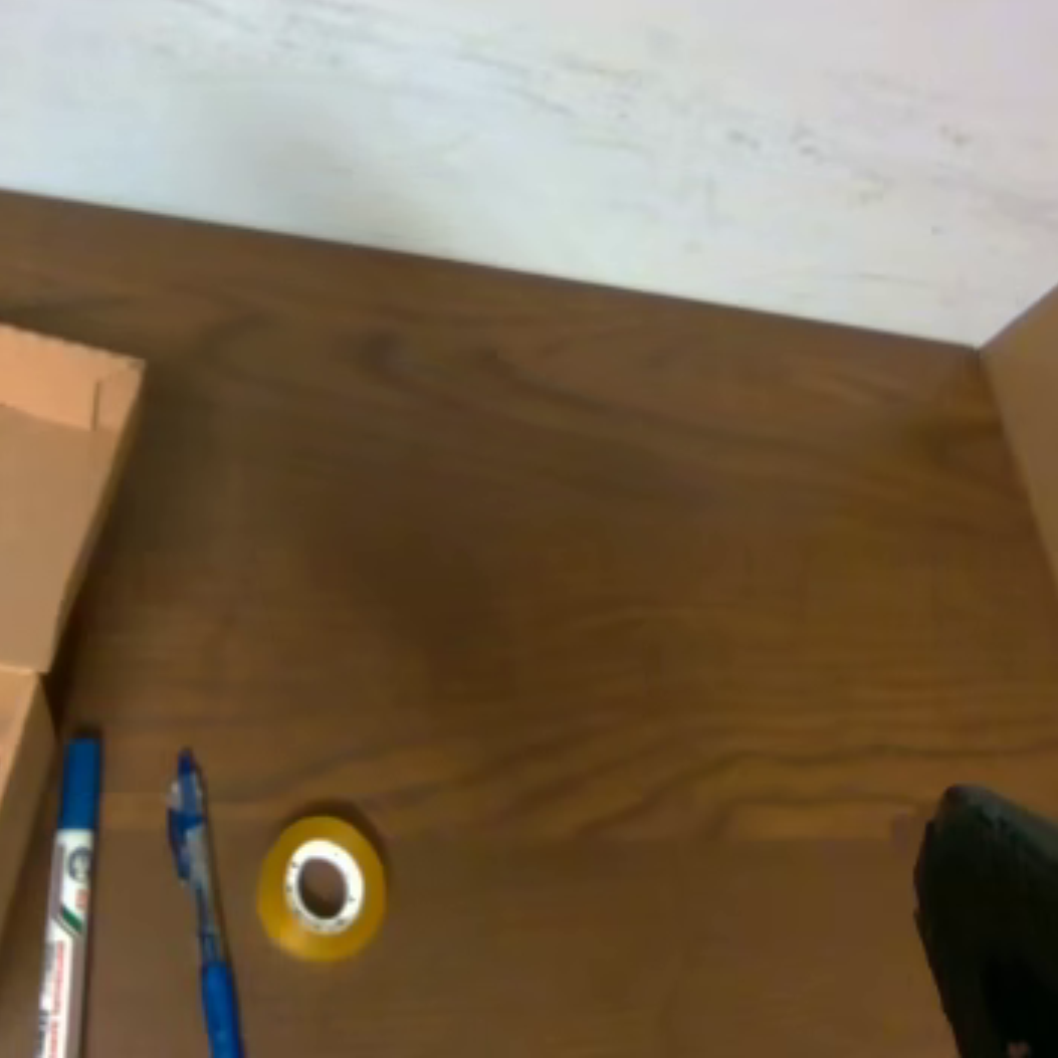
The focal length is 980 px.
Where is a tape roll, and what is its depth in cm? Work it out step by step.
Pixel: (318, 935)
Opposite edges: (321, 818), (321, 960)
Apparent span = 960 − 818 = 142 px
True span ≈ 5.7 cm
Depth = focal length × true span / apparent span = 980 × 5.7 / 142 = 39.3 cm
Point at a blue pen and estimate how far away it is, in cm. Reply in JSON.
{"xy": [185, 797], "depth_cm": 42.9}
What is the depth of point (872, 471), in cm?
63.6
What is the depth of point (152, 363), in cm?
53.0
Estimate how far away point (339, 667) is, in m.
0.479
